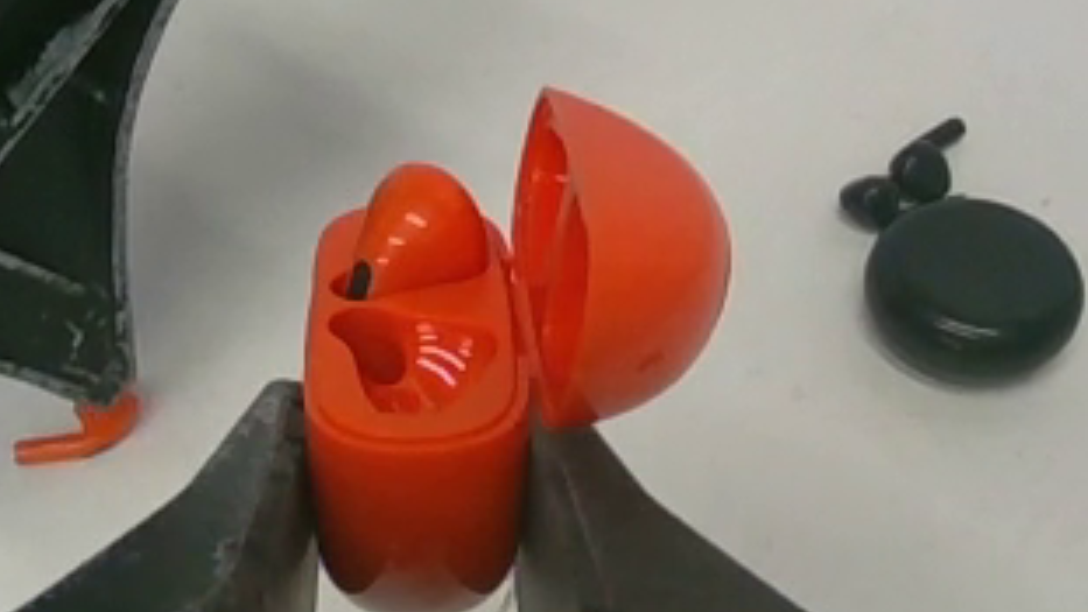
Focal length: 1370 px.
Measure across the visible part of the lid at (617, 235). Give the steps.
Actual span ≈ 2.8 cm
Opposite edges: (592, 104), (649, 396)
Apparent span = √((649 - 592)² + (396 - 104)²) = 298 px
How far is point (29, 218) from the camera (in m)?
0.280
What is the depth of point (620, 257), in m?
0.116
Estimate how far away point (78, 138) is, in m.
0.278
